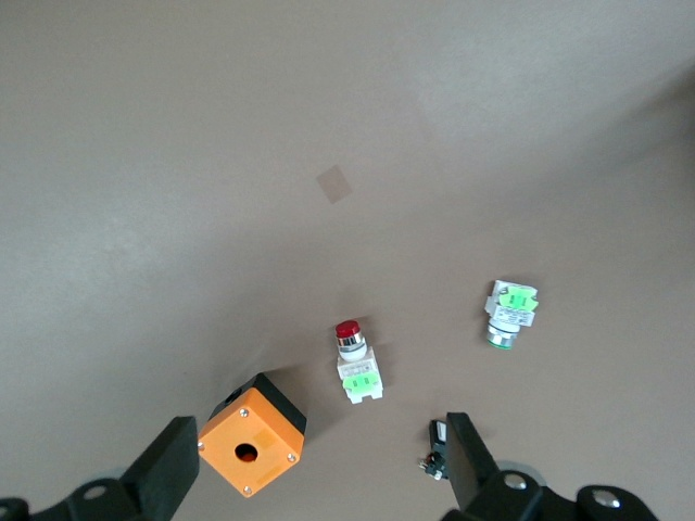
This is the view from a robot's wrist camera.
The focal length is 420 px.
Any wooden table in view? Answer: no
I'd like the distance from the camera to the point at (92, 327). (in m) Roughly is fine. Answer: 0.43 metres
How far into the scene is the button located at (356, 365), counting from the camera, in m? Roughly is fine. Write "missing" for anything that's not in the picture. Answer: 0.41 metres
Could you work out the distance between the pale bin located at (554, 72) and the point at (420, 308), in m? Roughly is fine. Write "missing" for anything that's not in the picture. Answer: missing
